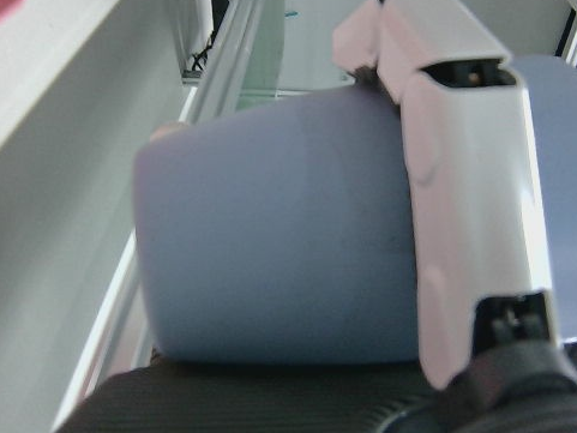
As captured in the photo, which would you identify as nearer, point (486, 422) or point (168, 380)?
point (486, 422)

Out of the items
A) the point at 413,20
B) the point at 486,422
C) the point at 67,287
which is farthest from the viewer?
the point at 67,287

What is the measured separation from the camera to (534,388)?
0.221ft

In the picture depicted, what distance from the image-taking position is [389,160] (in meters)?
0.101

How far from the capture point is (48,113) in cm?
55.7

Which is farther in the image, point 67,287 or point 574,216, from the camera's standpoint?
point 67,287

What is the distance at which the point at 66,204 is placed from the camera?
23.99 inches

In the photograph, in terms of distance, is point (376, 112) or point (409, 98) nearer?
point (409, 98)

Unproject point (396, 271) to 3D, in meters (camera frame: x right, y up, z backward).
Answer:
(0.019, -0.010, -0.100)

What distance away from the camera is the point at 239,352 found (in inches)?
4.18

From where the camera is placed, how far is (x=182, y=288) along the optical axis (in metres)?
0.101

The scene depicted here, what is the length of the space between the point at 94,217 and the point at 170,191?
621mm

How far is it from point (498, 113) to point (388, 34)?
0.030 m

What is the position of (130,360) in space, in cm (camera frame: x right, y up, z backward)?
(-10.0, -9.1, -35.3)

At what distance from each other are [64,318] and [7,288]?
127 millimetres

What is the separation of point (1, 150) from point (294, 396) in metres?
0.467

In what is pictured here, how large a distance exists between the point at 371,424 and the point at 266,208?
0.040 metres

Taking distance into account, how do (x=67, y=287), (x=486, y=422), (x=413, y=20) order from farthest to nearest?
(x=67, y=287)
(x=413, y=20)
(x=486, y=422)

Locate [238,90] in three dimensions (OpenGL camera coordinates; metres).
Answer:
(-0.050, 0.124, -0.543)

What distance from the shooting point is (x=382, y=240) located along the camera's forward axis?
0.099m

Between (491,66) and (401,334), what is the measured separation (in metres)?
0.051

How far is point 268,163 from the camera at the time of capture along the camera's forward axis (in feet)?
0.337

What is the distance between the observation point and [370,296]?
10.0 cm
